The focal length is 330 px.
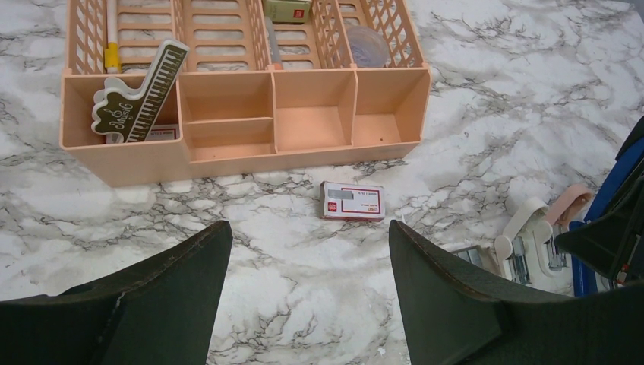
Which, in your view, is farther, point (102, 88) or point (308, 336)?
point (308, 336)

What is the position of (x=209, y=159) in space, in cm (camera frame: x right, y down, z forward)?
(-11.7, -2.8, 33.3)

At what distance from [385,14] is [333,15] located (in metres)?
0.115

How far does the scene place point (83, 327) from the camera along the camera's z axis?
5.7 cm

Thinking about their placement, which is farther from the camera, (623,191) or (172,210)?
(623,191)

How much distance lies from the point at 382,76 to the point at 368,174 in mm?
110

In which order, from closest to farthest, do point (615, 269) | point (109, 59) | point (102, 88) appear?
1. point (102, 88)
2. point (615, 269)
3. point (109, 59)

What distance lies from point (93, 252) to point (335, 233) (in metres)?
0.228

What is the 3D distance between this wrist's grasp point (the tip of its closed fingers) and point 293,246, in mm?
195

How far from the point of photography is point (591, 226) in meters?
0.342

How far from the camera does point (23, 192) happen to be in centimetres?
29.8

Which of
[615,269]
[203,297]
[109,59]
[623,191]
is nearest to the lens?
[203,297]

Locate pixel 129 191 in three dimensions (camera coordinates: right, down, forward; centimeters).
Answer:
(-19.1, 0.5, 31.9)

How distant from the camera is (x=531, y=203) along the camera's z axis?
13.79 inches

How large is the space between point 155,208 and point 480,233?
0.361m

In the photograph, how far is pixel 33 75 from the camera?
334 millimetres

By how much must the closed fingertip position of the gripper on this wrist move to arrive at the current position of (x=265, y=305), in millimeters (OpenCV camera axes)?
(-50, 95, 165)

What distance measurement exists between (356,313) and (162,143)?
23.8cm

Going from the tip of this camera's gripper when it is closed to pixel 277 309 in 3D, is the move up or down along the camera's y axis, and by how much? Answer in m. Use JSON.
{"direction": "down", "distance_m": 0.099}

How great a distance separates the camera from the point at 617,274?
304mm

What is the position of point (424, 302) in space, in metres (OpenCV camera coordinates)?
(0.030, 0.034, 0.097)

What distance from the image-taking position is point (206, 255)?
0.117 m

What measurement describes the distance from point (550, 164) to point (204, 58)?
0.473 metres

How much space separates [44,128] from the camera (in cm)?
32.0

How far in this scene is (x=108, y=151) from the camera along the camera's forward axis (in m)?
0.252

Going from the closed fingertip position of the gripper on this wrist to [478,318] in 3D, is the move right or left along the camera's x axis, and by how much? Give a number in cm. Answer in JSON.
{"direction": "right", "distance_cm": 3.8}
